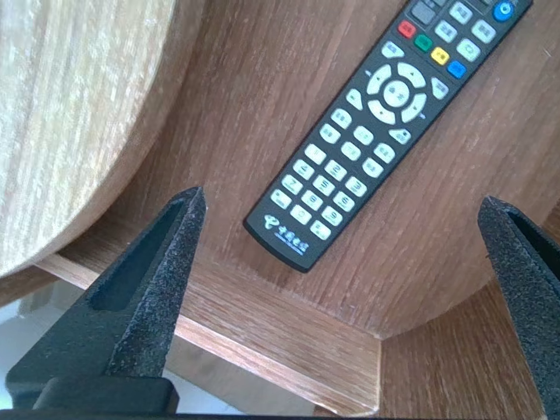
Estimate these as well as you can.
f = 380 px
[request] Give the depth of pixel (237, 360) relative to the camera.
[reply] 20.3 cm
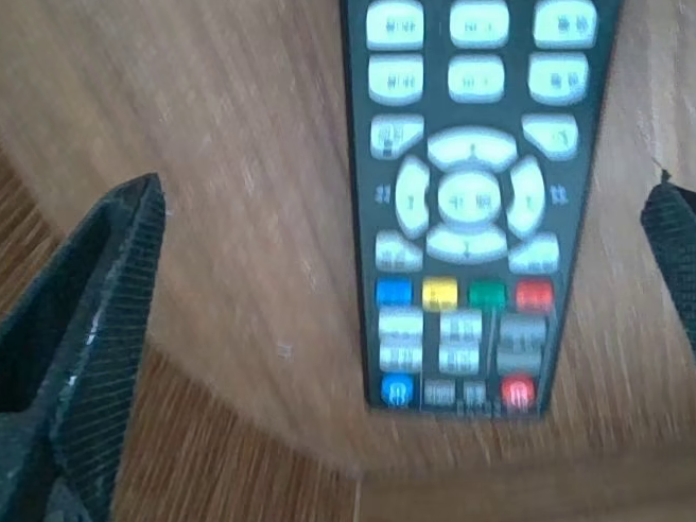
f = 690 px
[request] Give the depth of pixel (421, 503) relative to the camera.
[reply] 21.6 cm
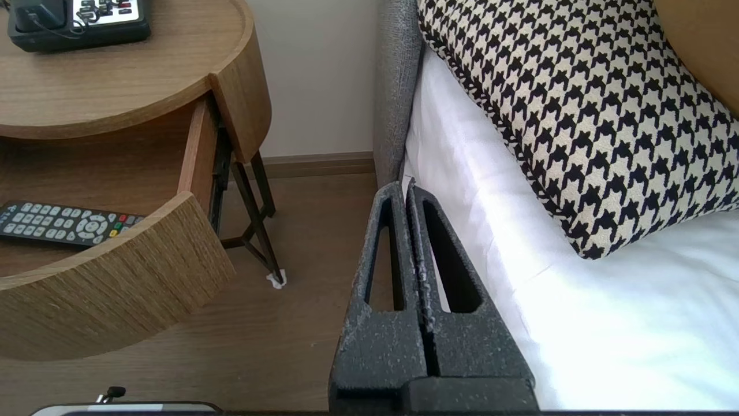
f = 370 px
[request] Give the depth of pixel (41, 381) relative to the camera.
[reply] 81.3 cm
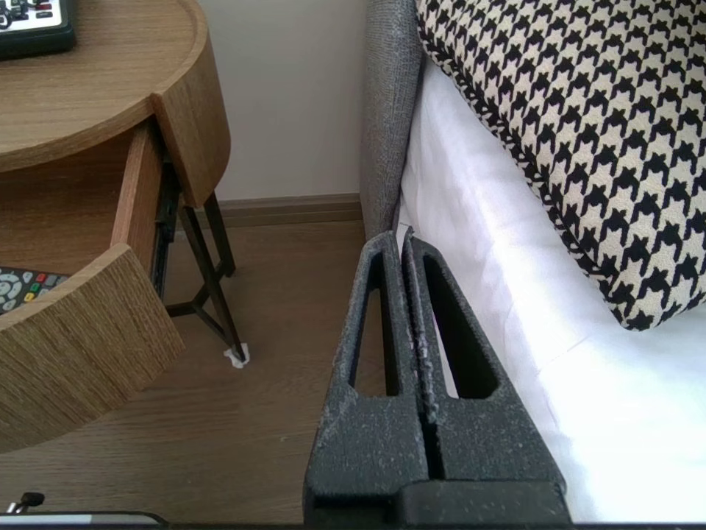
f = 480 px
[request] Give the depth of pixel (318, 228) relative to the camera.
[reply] 108.5 cm
